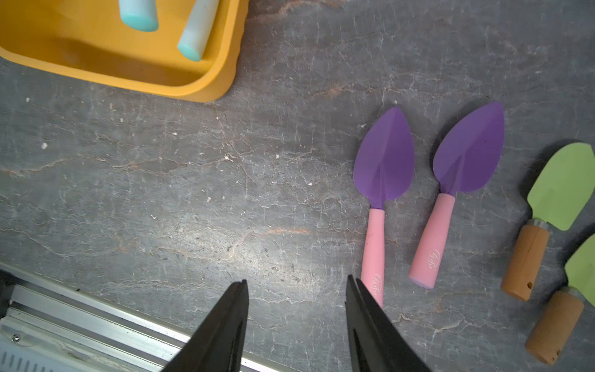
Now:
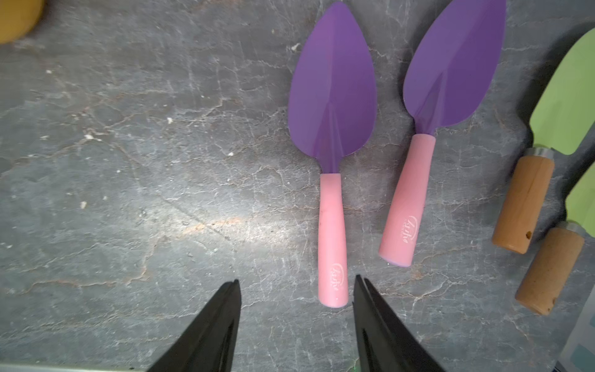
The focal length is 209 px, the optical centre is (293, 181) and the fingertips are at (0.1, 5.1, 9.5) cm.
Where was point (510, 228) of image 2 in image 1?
[514, 278]
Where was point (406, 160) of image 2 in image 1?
[433, 210]
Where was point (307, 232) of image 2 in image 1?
[353, 251]
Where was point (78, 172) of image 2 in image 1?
[213, 178]
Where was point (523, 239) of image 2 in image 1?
[525, 288]
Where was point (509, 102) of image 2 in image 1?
[512, 183]
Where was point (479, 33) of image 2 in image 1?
[487, 135]
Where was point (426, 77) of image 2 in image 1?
[450, 157]
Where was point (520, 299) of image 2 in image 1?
[528, 347]
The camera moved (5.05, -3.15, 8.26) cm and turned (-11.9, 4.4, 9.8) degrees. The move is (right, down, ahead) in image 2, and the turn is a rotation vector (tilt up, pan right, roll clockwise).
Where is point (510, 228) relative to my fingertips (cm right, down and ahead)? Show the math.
In image 1: (514, 278)
Lens distortion: small, but non-square pixels can throw off triangulation
Depth: about 18.2 cm
Right of the camera: about 19.0 cm
Down from the camera: about 3.9 cm
From the fingertips = (right, down, depth) - fingertips = (19.0, 3.9, 18.2) - (0.1, 5.1, 9.5) = (18.9, -1.2, 8.7) cm
Between the fingers? no
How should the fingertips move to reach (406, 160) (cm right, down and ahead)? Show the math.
In image 1: (433, 210)
Lens distortion: small, but non-square pixels can throw off triangulation
Depth: about 18.2 cm
Right of the camera = (x - centre x) * depth / focal length = (406 - 293) * 18.2 / 209 = 9.8 cm
Down from the camera = (y - centre y) * depth / focal length = (160 - 181) * 18.2 / 209 = -1.8 cm
From the fingertips = (right, down, depth) - fingertips = (9.8, -1.8, 18.2) - (0.1, 5.1, 9.5) = (9.7, -6.9, 8.7) cm
Between the fingers? no
